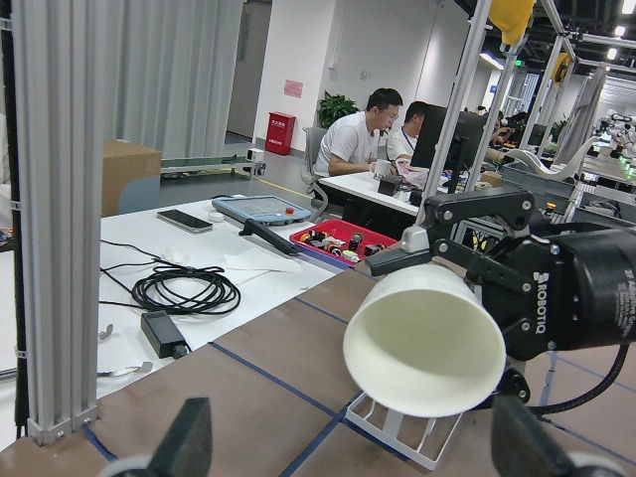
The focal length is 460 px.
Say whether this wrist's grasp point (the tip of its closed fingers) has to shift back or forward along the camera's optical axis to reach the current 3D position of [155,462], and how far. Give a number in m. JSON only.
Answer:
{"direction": "back", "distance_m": 0.050}

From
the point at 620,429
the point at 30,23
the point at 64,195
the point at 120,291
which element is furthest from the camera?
the point at 120,291

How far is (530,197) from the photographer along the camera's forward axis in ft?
0.960

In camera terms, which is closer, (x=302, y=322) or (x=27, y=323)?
(x=27, y=323)

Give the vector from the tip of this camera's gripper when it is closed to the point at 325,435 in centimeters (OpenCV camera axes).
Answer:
(-0.7, 16.7, 36.9)

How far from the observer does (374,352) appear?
0.291m

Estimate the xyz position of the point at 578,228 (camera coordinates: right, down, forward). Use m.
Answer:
(0.181, -0.009, 0.322)

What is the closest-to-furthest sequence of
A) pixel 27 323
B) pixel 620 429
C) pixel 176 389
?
1. pixel 27 323
2. pixel 176 389
3. pixel 620 429

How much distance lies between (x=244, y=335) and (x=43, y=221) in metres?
0.344

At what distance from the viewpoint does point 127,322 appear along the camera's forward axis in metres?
0.750

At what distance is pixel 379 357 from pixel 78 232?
27.5cm

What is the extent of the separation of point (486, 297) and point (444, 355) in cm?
4.7

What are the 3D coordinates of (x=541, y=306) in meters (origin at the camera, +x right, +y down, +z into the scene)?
(0.137, 0.041, 0.287)

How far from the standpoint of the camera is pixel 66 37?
335 millimetres

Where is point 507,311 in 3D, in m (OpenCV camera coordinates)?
(0.118, 0.045, 0.291)

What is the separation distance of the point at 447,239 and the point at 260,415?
351 millimetres

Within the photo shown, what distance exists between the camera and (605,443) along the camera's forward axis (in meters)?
0.616

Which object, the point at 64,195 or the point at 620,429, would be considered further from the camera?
the point at 620,429

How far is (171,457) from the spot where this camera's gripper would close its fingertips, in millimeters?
69

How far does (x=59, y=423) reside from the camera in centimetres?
45.0

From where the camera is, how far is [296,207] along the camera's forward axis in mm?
1292

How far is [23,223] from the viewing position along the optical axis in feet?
1.204

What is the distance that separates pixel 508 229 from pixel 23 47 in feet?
1.154

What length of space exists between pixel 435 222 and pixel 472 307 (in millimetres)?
62

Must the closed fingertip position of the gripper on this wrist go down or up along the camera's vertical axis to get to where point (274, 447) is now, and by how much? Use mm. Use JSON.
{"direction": "down", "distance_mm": 168}

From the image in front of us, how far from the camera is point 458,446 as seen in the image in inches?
21.95

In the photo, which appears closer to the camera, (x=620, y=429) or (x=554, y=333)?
(x=554, y=333)
